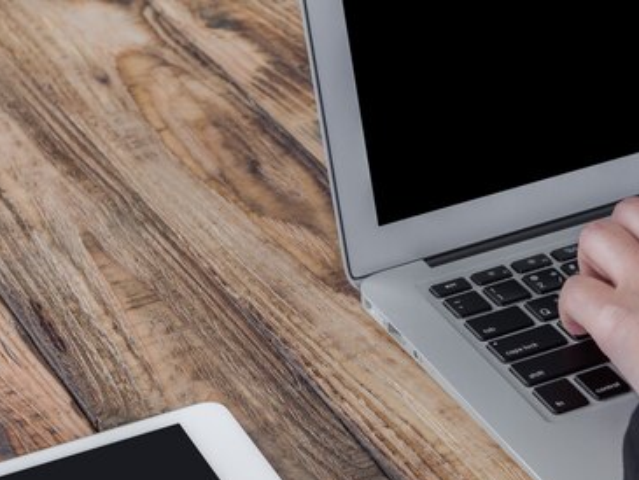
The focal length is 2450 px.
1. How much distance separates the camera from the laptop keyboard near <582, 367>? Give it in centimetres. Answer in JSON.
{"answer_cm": 108.1}
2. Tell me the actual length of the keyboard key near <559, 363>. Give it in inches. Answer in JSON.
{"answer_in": 1.5}
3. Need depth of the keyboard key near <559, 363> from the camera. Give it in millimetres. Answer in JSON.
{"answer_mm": 1083}
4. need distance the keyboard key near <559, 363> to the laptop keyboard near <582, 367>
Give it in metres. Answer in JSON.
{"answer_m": 0.010}
